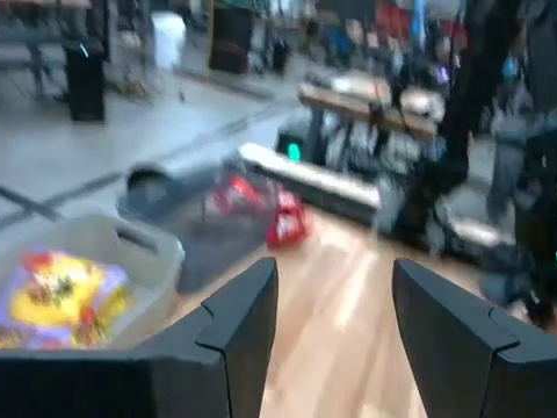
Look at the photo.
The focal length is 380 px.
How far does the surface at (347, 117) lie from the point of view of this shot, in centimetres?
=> about 171 centimetres
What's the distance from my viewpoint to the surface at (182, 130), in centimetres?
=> about 348 centimetres
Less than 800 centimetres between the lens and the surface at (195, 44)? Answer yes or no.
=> yes
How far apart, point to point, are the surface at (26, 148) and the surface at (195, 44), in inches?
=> about 142 inches
